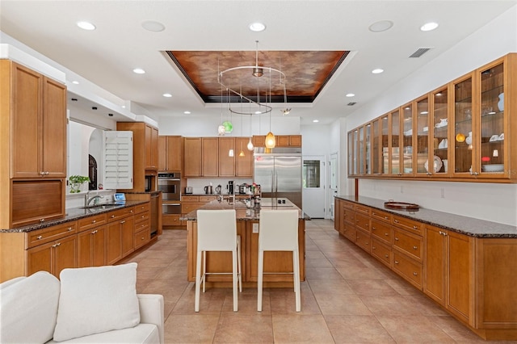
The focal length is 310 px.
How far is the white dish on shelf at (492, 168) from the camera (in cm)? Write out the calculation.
Edges: (481, 168), (504, 168)
Actual size ≈ 20.9 cm
Apparent size = 504 - 481 = 23 px
Depth = focal length × actual size / apparent size = 310 × 20.9 / 23 = 281.7 cm
